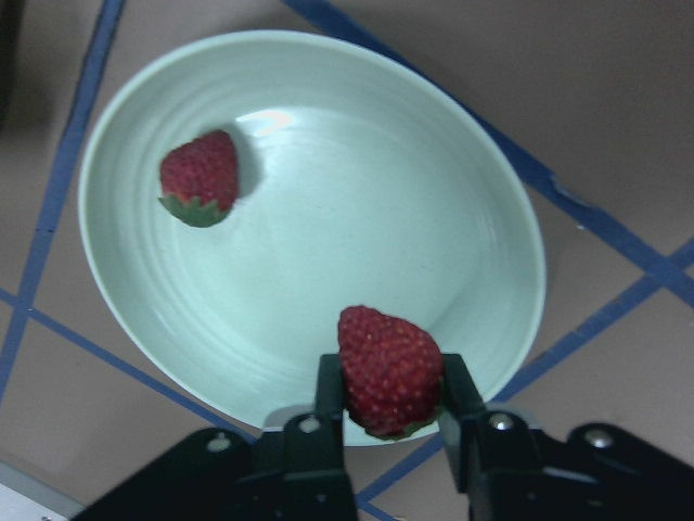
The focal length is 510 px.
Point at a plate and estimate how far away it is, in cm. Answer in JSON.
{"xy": [380, 201], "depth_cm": 20.9}
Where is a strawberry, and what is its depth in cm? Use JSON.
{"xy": [392, 358], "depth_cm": 13.2}
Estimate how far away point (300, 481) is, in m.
0.085
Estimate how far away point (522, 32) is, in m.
0.173
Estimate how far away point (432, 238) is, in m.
0.214
